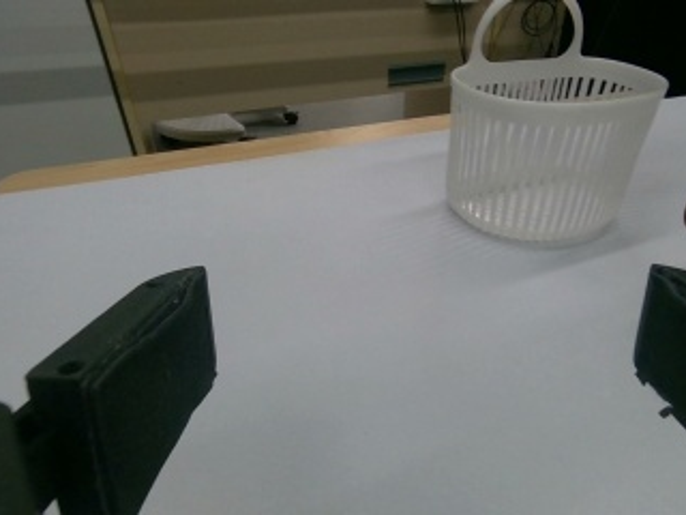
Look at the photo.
Query: Where along the depth axis is point (254, 82), counting from the camera in centimeters? No need to be exact. Write numbers in words.
Result: one hundred forty centimetres
Query: I want to know how far the white basket at pixel (554, 146) is from the camera. Answer in centimeters. No need to be exact. Write numbers in words.
Result: twenty-five centimetres
Query: distance from point (254, 82) to point (232, 31) in centimeters? No need to be exact. Write numbers in words.
Result: fifteen centimetres
Query: Tell me the distance from the viewpoint to point (556, 340). Answer in centimeters. No need to be exact. Write numbers in words.
Result: twenty-three centimetres
Query: Quick one: point (314, 127) or point (232, 31), which is farther out from the camera?
Result: point (314, 127)
Query: Which object lies further away from the lens, point (266, 440) or point (684, 340)?
Result: point (266, 440)
Query: Does point (676, 387) lie beyond 3.8 centimetres of the camera? True or false?
Result: true
Query: How far do you reckon the white basket at pixel (554, 146) is from point (266, 440) in centimeters? No need to be exact. Write numbers in words.
Result: twenty-one centimetres
